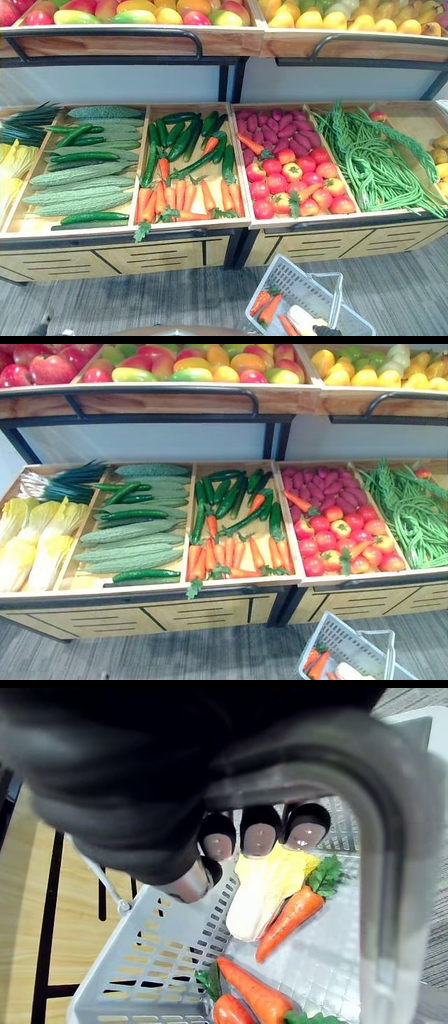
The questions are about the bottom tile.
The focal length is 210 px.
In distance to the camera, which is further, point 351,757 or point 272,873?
point 272,873

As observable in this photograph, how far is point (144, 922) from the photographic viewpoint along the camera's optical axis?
23.4 cm

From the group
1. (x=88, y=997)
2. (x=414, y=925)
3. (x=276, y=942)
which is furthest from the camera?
(x=276, y=942)

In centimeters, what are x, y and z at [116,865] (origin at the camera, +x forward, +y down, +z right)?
(7.0, 0.0, -3.4)

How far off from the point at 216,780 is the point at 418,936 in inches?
2.84

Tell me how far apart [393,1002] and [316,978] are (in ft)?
0.720

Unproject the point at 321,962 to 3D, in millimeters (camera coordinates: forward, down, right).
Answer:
(263, 124, 129)

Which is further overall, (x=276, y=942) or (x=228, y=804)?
(x=276, y=942)

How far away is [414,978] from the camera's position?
0.066 metres

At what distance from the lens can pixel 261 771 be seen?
5.6cm

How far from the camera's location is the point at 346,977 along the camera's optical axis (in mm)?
251

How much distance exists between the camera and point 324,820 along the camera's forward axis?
94 millimetres

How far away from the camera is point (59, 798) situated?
0.048 metres

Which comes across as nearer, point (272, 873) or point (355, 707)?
point (355, 707)

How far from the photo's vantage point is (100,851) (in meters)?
0.064

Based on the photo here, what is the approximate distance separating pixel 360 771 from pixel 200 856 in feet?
0.247

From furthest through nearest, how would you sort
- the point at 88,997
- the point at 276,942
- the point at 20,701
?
the point at 276,942
the point at 88,997
the point at 20,701

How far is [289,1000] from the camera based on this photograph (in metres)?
0.264

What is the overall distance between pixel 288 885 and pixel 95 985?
25.5cm

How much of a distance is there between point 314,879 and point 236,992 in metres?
0.193

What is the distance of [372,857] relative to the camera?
55 mm

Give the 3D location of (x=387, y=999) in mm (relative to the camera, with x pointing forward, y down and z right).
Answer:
(76, 50, 62)

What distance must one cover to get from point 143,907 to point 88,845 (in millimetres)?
179
